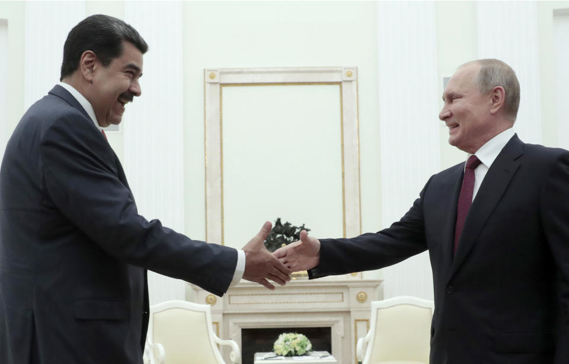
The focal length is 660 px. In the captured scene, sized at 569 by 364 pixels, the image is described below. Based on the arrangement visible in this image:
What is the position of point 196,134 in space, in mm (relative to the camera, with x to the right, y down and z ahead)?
(-1142, -611, 8602)

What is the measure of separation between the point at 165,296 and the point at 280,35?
368 centimetres

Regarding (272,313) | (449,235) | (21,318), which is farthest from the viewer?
(272,313)

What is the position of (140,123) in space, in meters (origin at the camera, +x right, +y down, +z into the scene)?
(-1.85, -0.76, 8.52)

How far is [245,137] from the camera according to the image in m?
8.65

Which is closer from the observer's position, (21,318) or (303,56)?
(21,318)

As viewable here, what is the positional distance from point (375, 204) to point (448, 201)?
5881 millimetres

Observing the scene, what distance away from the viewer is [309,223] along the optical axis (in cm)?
852

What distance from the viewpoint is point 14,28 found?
28.4ft

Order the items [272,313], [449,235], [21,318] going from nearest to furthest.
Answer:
[21,318] → [449,235] → [272,313]

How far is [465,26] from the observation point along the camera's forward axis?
8.70 metres

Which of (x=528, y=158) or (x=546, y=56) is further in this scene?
(x=546, y=56)

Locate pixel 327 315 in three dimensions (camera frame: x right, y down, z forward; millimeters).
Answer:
(529, 1637, 8156)

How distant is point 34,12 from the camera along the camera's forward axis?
28.1 ft

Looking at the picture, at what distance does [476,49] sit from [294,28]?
2395mm

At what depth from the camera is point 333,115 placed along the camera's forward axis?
864cm

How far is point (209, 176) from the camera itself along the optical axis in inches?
334

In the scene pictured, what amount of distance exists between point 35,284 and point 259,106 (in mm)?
6745

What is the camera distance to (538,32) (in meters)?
8.63

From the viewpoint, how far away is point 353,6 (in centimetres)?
876

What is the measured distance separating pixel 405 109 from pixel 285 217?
81.2 inches

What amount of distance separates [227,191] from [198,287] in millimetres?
1310

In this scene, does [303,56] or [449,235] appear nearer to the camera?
[449,235]
